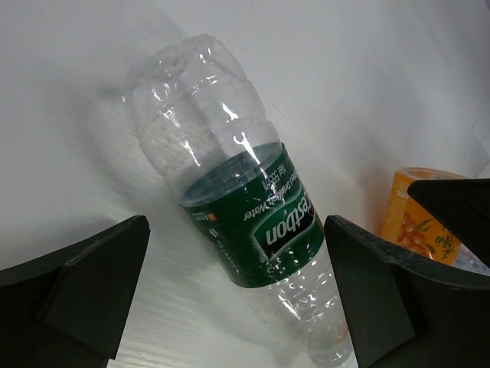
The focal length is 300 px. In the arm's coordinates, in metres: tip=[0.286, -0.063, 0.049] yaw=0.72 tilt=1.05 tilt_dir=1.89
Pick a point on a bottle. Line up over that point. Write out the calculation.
Bottle: pixel (204, 133)
Spot straight below the gripper: (235, 220)
Error right in the image ≈ -0.017 m
Error up in the image ≈ 0.041 m
Image right, in the arm's axes = (cos(yaw), sin(yaw)) = (cos(0.72), sin(0.72)) = (0.752, 0.659)
Image up, in the arm's axes = (-sin(yaw), cos(yaw)) = (-0.659, 0.752)
Move = error right × image right + error up × image up = -0.017 × (0.752, 0.659) + 0.041 × (-0.659, 0.752) = (-0.040, 0.020) m
New position = tip + move = (0.286, -0.063) + (-0.040, 0.020) = (0.246, -0.043) m
Length of the move = √((-0.040)² + 0.020²) = 0.045 m
Lined up before the move (within 0.02 m)? 0.045 ≥ 0.02, so no
